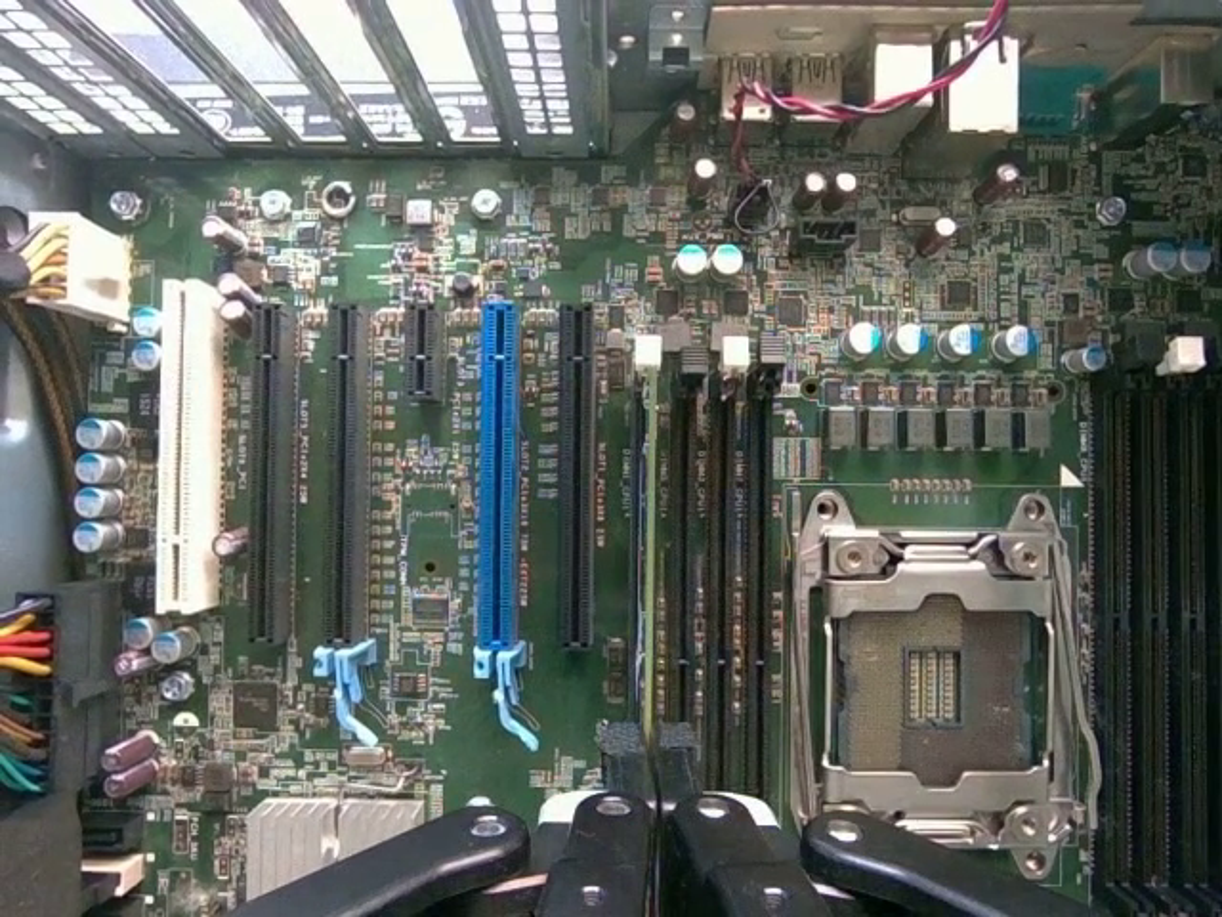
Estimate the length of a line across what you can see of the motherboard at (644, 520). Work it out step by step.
Real size ≈ 29.1 cm
Opposite edges: (90, 531), (1172, 511)
Size in the image = √((1172 - 90)² + (531 - 511)²) = 1082 px
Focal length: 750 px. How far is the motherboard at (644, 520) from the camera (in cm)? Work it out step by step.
Distance = focal length · real size / size in the image = 750 · 29.1 / 1082 = 20.2 cm
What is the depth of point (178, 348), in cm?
19.4
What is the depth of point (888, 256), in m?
0.206
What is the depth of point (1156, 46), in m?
0.183
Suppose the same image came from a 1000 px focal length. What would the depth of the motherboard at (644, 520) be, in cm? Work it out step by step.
Distance = focal length · real size / size in the image = 1000 · 29.1 / 1082 = 26.9 cm
